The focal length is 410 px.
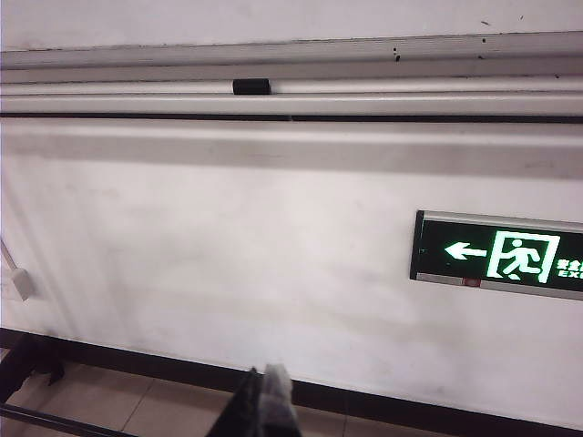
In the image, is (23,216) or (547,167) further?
(23,216)

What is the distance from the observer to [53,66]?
17.99 inches

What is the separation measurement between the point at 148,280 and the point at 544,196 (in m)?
0.928

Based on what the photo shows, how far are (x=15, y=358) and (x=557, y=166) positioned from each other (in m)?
1.590

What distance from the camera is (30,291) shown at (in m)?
1.248

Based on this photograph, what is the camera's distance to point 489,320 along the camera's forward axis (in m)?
0.901

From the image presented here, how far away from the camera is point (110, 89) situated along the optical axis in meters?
0.441

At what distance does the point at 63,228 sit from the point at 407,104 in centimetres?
101.6

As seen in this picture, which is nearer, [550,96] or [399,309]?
[550,96]

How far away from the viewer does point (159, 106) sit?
0.397m

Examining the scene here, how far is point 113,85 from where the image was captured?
0.441 meters

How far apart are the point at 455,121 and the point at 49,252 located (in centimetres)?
107.1

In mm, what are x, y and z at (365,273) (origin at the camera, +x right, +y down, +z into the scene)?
(152, 124, 910)

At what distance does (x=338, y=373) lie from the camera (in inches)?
44.29

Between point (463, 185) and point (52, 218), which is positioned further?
point (52, 218)

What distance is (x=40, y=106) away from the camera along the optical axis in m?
0.424

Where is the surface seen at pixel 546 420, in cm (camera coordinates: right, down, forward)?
(62.7, 51.1, 104.1)

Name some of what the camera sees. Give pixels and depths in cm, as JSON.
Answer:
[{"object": "white socket", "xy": [16, 285], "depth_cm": 119.7}, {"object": "black skirting strip", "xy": [383, 401], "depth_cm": 112.4}, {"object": "eraser", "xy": [252, 86], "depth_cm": 38.6}, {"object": "tiled floor", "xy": [128, 401], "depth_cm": 128.7}]
